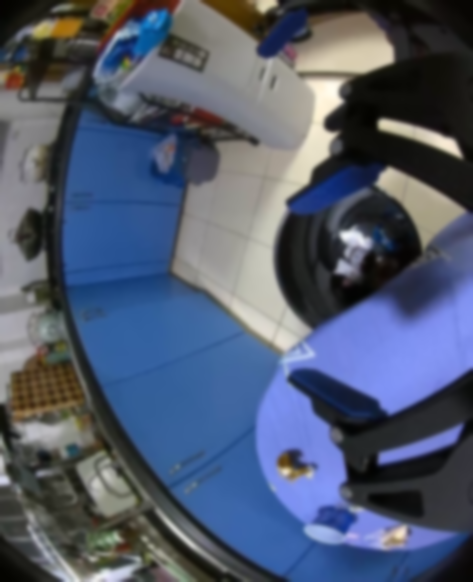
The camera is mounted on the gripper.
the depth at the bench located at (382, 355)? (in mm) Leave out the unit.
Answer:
186
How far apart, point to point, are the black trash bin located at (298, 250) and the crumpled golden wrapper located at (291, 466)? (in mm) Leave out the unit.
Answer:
366
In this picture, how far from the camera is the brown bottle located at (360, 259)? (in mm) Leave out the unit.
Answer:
408
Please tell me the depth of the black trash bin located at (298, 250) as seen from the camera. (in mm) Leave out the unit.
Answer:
377
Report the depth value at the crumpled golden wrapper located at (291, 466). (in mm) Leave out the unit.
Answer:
267
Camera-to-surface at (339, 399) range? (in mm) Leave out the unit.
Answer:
76
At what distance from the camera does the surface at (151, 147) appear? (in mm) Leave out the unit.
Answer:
958
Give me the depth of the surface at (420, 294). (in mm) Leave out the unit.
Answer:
154
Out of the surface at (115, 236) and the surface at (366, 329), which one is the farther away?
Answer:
surface at (115, 236)
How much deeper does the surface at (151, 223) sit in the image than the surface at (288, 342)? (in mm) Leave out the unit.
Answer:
251
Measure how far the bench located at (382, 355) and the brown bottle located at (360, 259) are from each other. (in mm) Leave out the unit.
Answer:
281
